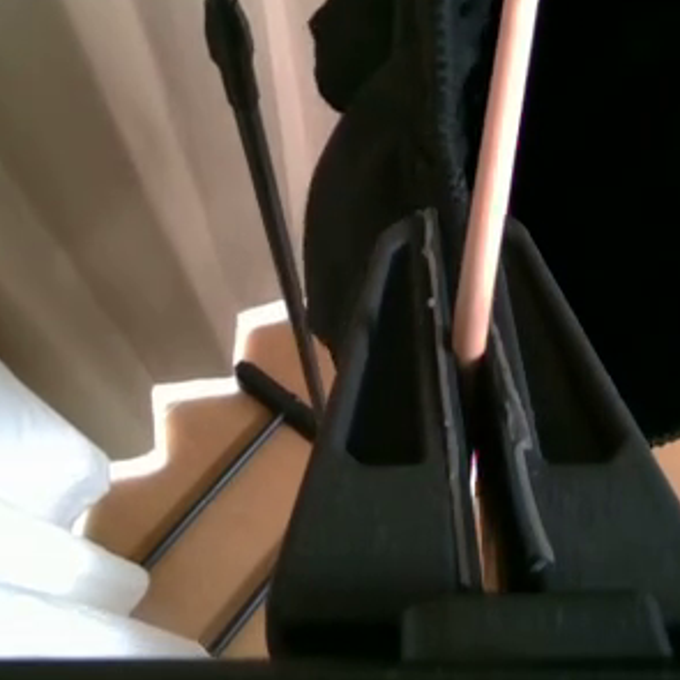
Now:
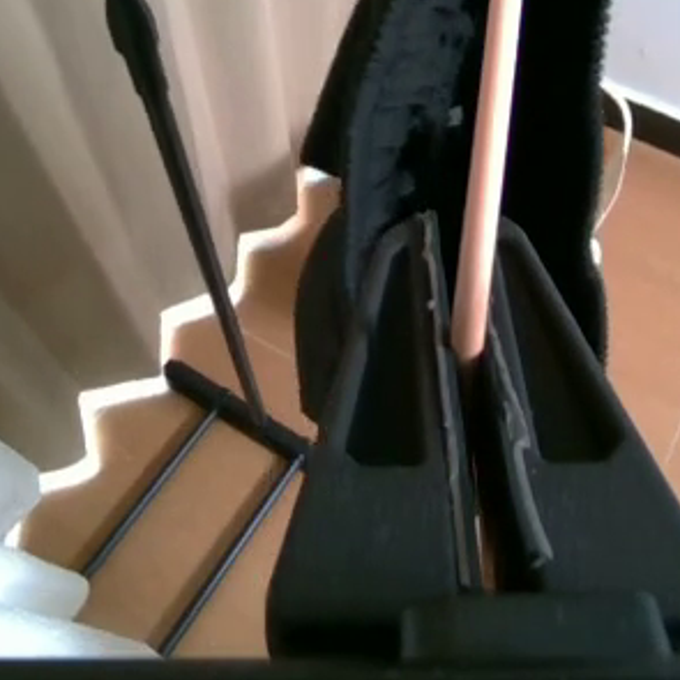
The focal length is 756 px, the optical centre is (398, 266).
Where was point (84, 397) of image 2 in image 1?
[157, 391]
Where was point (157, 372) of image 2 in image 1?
[229, 372]
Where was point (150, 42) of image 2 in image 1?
[246, 55]
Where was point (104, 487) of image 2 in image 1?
[170, 481]
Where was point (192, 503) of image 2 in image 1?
[253, 505]
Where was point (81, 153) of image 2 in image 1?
[173, 154]
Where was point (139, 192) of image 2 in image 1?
[225, 195]
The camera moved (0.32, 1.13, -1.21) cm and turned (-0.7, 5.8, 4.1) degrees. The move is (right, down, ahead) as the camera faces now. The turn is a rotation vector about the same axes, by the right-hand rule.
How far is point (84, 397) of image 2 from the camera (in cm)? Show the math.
Same point in image 1: (157, 391)
Lens distortion: small
Without the rotation = (157, 391) rotated by (0.7, -5.8, -4.1) degrees = (80, 406)
Shift in y = 406 - 397 = 9 px, too small to triangulate
Estimated depth ~ 119.4 cm
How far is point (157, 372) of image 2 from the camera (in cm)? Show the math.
Same point in image 1: (229, 372)
Lens distortion: small
Without the rotation = (229, 372) rotated by (0.7, -5.8, -4.1) degrees = (155, 380)
Shift in y = 380 - 372 = 8 px, too small to triangulate
Estimated depth ~ 123.3 cm
